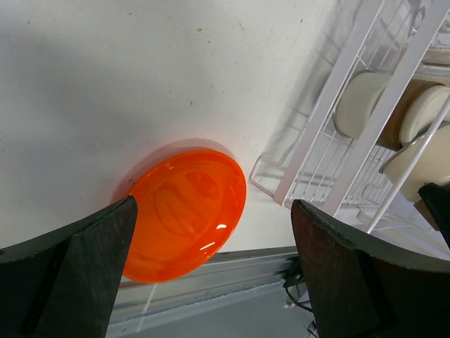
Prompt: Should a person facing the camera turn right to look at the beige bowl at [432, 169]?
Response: No

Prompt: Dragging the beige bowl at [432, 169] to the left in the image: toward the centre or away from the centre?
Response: Toward the centre

